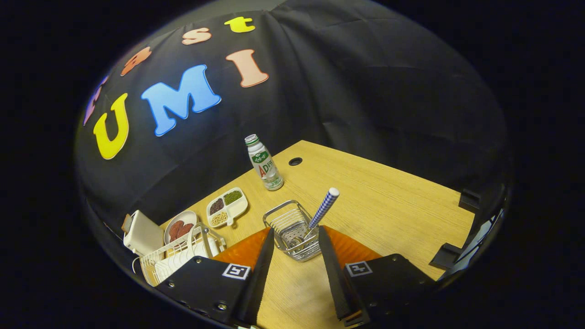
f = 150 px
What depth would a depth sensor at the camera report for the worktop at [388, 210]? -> The depth at the worktop at [388, 210] is 26.7 cm.
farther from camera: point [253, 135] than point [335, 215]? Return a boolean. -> true
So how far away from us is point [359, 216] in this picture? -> The distance between the lens and point [359, 216] is 28.4 cm.
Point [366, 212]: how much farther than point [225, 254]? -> Measured from the camera, point [366, 212] sits behind point [225, 254] by 20.2 cm.
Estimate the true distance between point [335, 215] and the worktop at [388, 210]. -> The straight-line distance between point [335, 215] and the worktop at [388, 210] is 12.0 cm.
